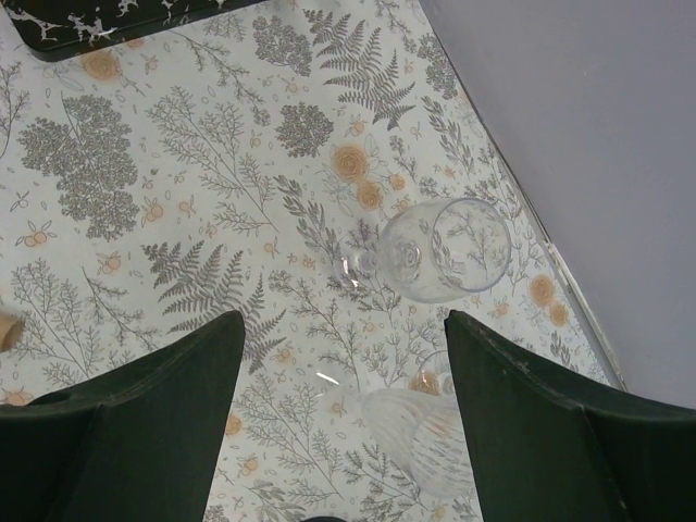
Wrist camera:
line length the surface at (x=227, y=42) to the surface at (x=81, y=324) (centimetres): 30.2
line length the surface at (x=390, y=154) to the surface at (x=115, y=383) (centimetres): 43.3
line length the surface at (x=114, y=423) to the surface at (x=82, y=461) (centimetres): 0.9
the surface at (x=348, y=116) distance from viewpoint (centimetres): 46.5
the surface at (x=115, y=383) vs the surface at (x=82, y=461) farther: surface at (x=115, y=383)
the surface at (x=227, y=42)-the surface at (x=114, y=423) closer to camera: surface at (x=114, y=423)
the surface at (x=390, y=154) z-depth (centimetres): 47.9
